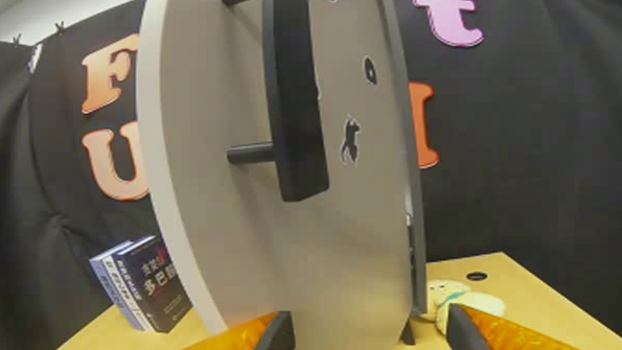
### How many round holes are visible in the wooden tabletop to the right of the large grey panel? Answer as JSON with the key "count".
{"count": 1}

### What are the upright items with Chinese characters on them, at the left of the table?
Books

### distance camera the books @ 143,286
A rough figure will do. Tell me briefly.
Somewhere near 661 millimeters.

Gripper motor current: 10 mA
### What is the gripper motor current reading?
10 mA

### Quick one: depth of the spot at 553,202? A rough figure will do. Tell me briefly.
The camera is 959 millimeters from the spot at 553,202.

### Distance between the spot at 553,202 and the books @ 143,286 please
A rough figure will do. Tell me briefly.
About 1256 millimeters, straight-line.

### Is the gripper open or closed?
The gripper is open.

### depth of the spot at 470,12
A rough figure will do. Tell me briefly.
Close to 990 millimeters.

